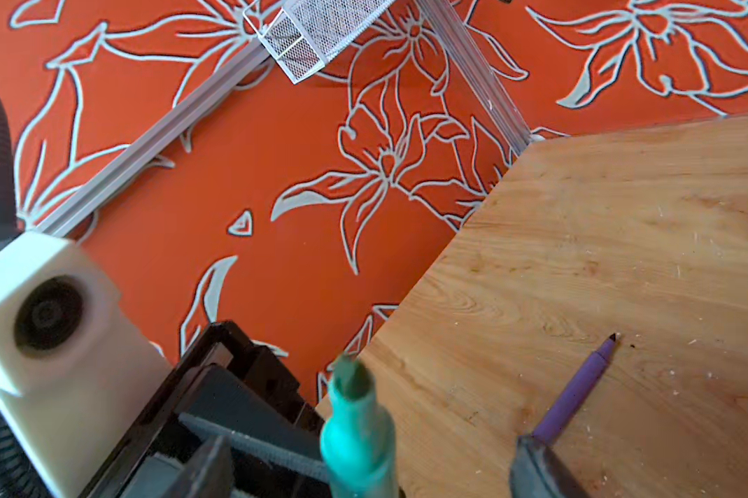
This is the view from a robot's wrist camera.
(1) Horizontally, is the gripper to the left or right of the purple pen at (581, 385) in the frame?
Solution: left
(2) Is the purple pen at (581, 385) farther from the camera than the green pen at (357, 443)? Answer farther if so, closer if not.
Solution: farther
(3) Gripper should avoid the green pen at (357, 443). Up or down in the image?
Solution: down
